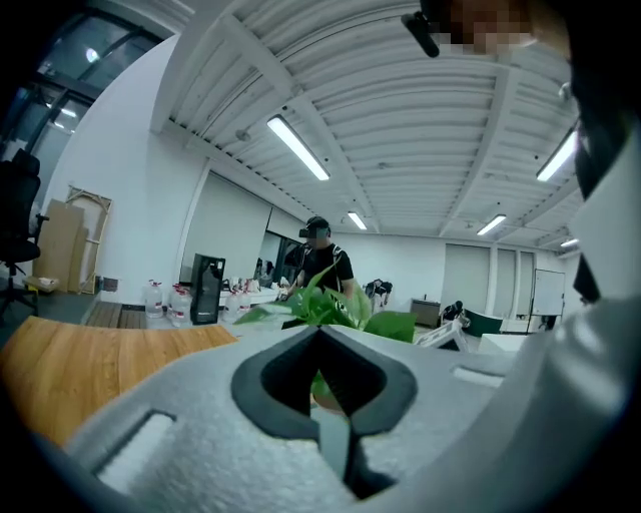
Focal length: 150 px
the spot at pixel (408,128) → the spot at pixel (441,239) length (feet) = 12.7
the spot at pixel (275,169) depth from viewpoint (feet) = 9.1
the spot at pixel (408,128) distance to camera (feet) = 4.3
